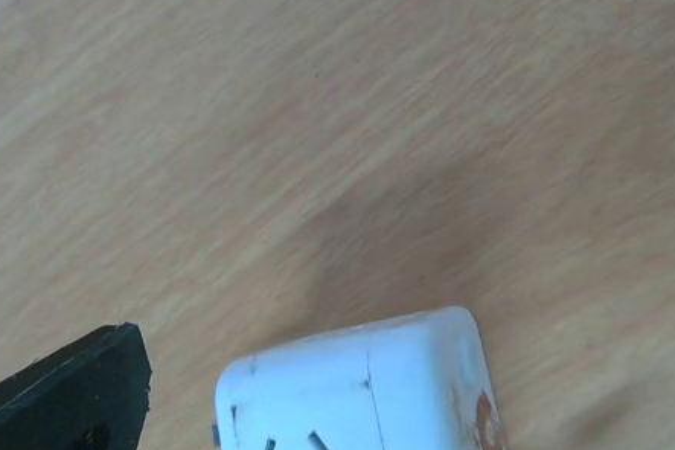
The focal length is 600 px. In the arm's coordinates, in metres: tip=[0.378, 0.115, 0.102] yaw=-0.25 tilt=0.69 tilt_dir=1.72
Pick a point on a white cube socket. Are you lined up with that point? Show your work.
White cube socket: pixel (364, 418)
Where the gripper would land, going straight down: (511, 310)
Error right in the picture ≈ -0.023 m
Error up in the picture ≈ -0.019 m
Picture right, in the arm's axes = (cos(yaw), sin(yaw)) = (cos(-0.25), sin(-0.25)) = (0.969, -0.247)
Picture up, in the arm's axes = (-sin(yaw), cos(yaw)) = (0.247, 0.969)
Move = error right × picture right + error up × picture up = -0.023 × (0.969, -0.247) + (-0.019) × (0.247, 0.969) = (-0.027, -0.013) m
Target = tip + move = (0.378, 0.115) + (-0.027, -0.013) = (0.351, 0.102) m
Distance to move = √((-0.027)² + (-0.013)²) = 0.030 m
Lined up (within 0.02 m)? 0.030 ≥ 0.02, so no
